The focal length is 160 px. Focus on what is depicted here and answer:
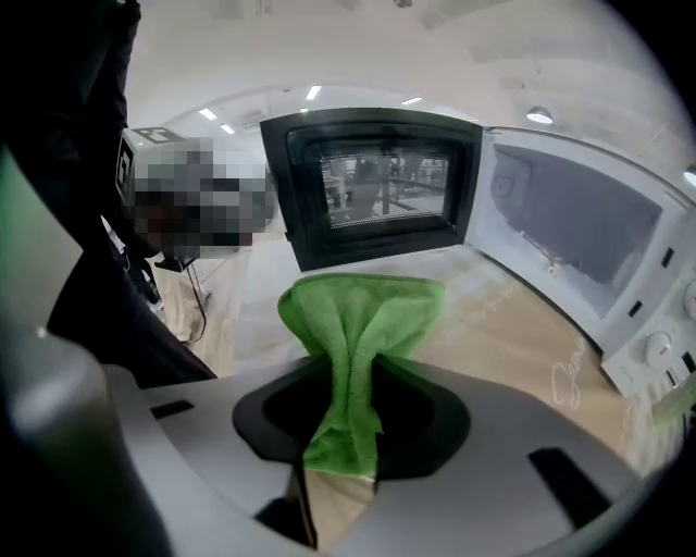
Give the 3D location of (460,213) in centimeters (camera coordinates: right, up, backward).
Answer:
(21.3, 12.2, -27.3)

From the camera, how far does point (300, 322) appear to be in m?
0.116

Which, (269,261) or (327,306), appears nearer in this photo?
(327,306)

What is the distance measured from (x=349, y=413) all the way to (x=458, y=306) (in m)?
0.207

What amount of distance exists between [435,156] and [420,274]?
20.7cm

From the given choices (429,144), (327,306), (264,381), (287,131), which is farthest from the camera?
(429,144)

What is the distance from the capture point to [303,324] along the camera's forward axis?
11.5cm

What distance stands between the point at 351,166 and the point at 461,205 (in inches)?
8.46

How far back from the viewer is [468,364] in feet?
0.489

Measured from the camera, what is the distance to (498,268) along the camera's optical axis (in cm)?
26.9

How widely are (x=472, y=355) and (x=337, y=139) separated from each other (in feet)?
1.050

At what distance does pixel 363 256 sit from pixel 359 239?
3.3cm

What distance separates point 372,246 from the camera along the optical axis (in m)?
0.290

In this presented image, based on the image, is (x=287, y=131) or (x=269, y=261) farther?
(x=269, y=261)

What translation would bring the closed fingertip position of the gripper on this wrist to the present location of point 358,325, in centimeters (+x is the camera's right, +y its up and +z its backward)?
(1.2, 2.0, -0.1)

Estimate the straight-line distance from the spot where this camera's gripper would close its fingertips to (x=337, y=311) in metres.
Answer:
0.030

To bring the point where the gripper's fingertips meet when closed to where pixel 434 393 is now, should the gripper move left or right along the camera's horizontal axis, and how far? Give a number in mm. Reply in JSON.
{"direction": "right", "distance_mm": 43}

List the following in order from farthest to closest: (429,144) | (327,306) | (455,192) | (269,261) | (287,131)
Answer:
(269,261), (455,192), (429,144), (287,131), (327,306)

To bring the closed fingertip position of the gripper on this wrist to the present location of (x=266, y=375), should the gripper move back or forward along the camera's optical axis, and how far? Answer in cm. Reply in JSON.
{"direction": "back", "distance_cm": 3.6}

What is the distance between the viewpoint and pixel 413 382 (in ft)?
0.227

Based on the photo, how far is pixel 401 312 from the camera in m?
0.113

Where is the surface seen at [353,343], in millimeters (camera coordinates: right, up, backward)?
(2, -44, -105)

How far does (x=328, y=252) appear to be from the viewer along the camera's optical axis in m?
0.281

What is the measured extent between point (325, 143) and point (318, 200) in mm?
83

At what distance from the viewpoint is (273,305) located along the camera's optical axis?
0.253m

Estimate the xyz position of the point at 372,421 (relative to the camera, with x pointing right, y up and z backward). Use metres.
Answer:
(0.016, -0.102, -0.093)

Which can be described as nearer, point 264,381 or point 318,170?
point 264,381
